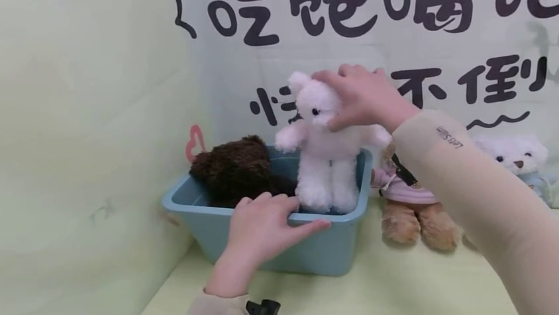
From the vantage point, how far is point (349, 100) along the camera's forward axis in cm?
42.9

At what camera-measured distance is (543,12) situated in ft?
1.429

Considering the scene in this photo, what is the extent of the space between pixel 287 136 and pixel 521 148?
44.3cm

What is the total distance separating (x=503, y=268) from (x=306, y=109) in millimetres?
344

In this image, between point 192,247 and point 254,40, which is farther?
point 192,247

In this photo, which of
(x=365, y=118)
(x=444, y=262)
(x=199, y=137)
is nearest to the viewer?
(x=365, y=118)

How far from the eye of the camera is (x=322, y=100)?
46.4 centimetres

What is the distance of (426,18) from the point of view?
0.496 metres

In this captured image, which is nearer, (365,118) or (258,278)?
(365,118)

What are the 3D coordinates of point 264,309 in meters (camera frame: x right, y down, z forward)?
(-0.017, 0.216, 0.427)

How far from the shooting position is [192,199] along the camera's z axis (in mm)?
594

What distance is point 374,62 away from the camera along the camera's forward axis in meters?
0.570

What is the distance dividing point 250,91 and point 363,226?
1.263 feet

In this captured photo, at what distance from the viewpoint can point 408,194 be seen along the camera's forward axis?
59.2 cm

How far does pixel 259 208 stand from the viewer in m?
0.443

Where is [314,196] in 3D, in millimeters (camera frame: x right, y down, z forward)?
(60, 75, 549)

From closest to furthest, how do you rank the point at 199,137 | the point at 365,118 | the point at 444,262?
the point at 365,118 → the point at 444,262 → the point at 199,137

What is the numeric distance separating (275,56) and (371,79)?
24.2 centimetres

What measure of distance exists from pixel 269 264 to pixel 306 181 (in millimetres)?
177

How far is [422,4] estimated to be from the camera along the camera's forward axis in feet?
1.590

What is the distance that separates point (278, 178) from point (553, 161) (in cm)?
57.5

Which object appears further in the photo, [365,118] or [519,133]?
[519,133]

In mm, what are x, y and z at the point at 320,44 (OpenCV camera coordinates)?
(75, -229, 575)
